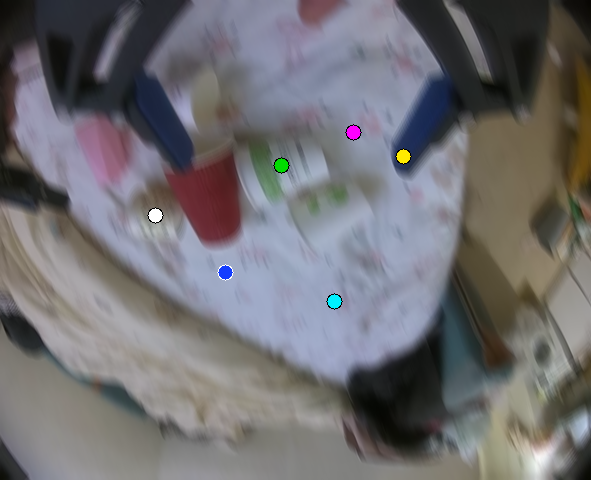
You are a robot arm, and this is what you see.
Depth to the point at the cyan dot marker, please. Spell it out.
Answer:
Forty-two centimetres
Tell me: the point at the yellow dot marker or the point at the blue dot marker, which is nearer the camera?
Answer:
The point at the yellow dot marker
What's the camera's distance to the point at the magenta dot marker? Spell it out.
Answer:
Twenty-four centimetres
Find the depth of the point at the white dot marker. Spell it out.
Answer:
Twenty-seven centimetres
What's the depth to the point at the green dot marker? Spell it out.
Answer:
Twenty-two centimetres
